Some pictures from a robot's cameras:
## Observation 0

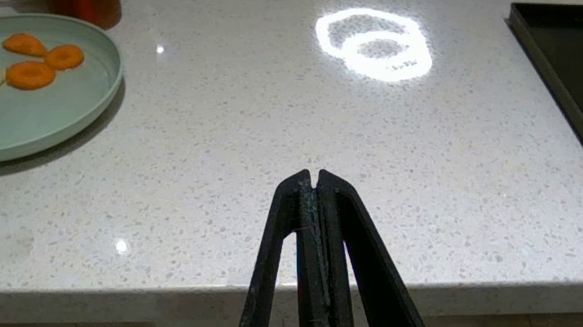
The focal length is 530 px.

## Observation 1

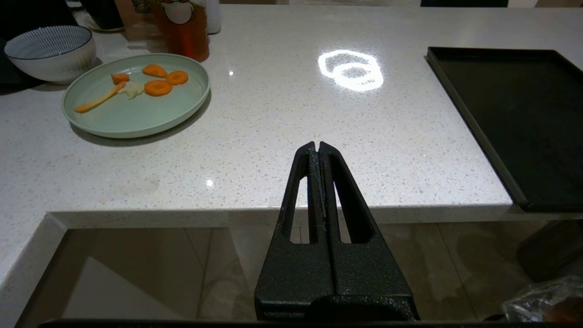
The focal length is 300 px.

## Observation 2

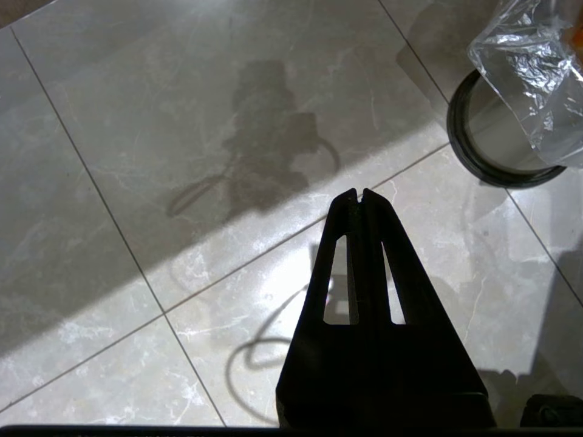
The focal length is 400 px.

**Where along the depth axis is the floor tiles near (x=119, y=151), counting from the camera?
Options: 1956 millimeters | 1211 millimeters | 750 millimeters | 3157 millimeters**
750 millimeters

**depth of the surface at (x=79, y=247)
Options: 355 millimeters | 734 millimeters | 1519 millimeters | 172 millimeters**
734 millimeters

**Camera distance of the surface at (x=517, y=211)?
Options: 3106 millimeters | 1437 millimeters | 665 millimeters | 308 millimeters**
665 millimeters

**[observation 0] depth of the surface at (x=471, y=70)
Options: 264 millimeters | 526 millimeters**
526 millimeters

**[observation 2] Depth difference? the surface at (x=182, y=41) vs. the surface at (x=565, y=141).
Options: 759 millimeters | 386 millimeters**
386 millimeters

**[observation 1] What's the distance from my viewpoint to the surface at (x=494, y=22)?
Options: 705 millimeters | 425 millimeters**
705 millimeters

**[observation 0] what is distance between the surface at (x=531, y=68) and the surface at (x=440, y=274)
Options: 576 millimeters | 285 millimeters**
285 millimeters

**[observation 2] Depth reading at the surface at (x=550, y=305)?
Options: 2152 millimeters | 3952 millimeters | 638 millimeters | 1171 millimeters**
638 millimeters

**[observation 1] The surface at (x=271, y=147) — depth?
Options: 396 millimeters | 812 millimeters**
396 millimeters

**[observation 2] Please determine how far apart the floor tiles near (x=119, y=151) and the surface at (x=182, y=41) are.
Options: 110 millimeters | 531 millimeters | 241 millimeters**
241 millimeters

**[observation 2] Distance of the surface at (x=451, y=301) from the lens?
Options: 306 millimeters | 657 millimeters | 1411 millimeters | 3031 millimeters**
657 millimeters

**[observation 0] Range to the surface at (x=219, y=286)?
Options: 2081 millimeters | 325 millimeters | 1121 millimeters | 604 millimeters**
325 millimeters

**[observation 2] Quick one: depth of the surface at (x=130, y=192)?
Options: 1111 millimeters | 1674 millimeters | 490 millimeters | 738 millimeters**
738 millimeters

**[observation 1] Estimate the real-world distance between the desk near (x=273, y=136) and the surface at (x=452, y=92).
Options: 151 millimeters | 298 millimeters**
298 millimeters

